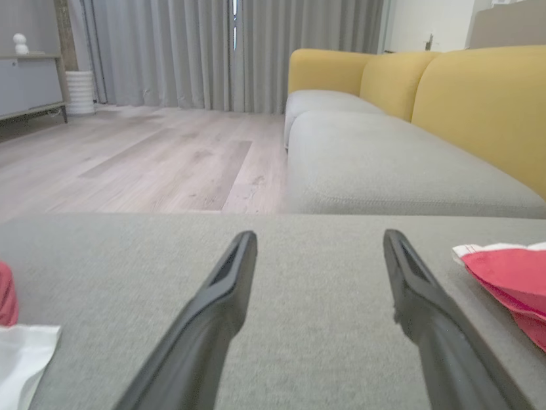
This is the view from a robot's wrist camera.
Prompt: dist the spot at 132,49 to the spot at 191,8 (feet)?
Response: 2.4 feet

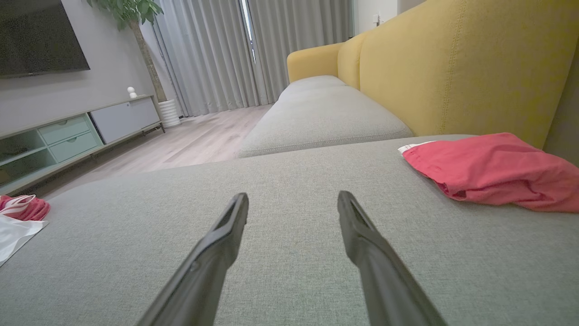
Prompt: dist the spot at 318,248 to the spot at 130,69 (feet)?
Response: 12.2 feet

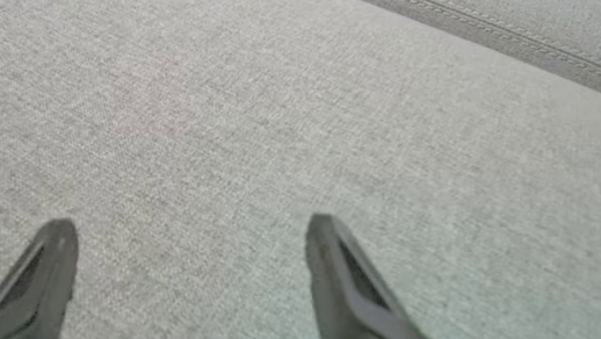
Prompt: dist the spot at 24,159 to the spot at 1,47 (feet)?
Response: 0.2 feet

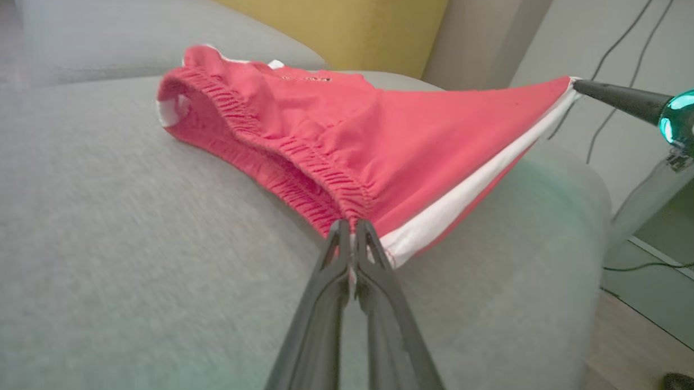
Prompt: dist the spot at 548,366 to the spot at 182,281 (feet)?
Response: 0.6 feet

